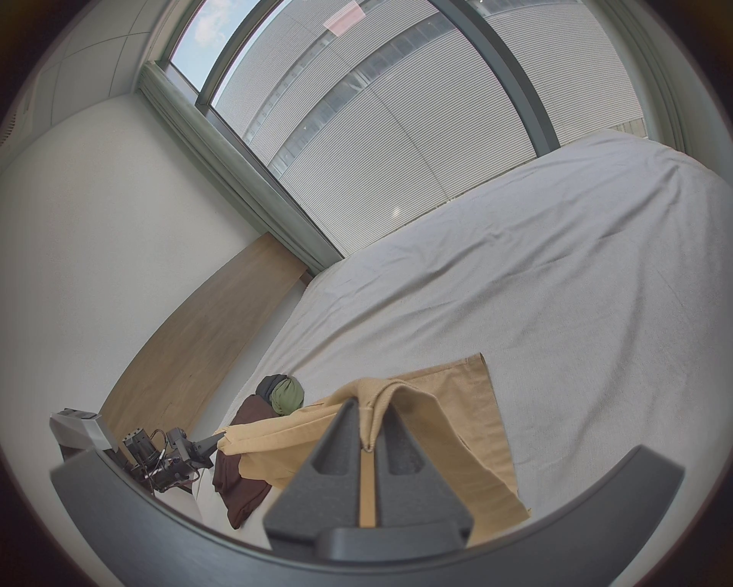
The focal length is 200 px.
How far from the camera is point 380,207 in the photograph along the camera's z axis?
110.3 centimetres

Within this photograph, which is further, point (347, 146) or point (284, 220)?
point (284, 220)

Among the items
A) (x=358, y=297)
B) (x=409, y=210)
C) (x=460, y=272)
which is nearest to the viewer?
(x=460, y=272)

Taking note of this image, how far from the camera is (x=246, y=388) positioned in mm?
753

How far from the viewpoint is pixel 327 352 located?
22.30 inches

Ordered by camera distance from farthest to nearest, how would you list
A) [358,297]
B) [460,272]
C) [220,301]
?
[220,301] → [358,297] → [460,272]

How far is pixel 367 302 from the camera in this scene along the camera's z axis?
635 mm

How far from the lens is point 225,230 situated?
110.5cm

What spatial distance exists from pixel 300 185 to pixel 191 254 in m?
0.79

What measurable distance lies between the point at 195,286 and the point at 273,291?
1.498 ft

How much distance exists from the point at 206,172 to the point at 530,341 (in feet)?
6.01

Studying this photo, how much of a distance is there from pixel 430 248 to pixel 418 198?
54.3 centimetres

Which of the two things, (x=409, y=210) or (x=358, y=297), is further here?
(x=409, y=210)

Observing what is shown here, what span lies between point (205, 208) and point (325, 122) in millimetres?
935

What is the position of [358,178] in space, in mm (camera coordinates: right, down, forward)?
(-42, -654, 1029)

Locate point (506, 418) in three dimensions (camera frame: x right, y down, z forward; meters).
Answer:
(0.172, 0.151, 0.186)

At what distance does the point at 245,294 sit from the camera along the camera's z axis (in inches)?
40.49

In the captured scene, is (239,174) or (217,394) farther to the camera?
(239,174)

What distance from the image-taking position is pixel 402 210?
3.547 feet

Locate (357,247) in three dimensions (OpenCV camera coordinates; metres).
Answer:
(-0.053, -0.316, 1.313)

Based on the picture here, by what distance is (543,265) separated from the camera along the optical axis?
29.1 centimetres

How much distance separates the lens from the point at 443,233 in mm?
655

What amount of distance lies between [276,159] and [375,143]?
66.2 centimetres
